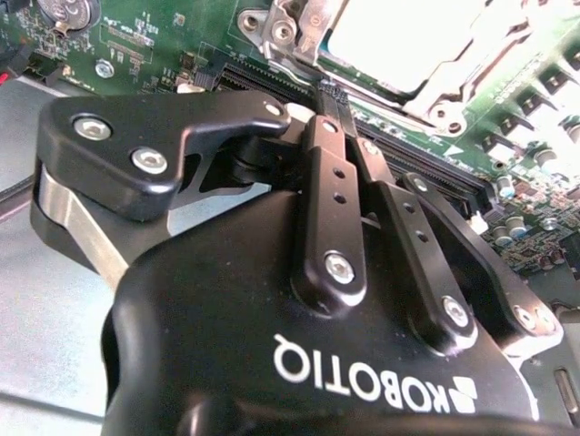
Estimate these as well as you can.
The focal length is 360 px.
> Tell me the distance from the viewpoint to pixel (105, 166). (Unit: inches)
Roughly 2.5 in
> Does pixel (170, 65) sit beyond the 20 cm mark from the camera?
Nope
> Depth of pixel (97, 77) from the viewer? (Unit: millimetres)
Roughly 160 mm
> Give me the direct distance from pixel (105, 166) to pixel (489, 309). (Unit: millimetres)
Roughly 88 mm
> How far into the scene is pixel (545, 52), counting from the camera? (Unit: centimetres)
Roughly 12.8 cm
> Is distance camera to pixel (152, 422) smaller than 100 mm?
Yep
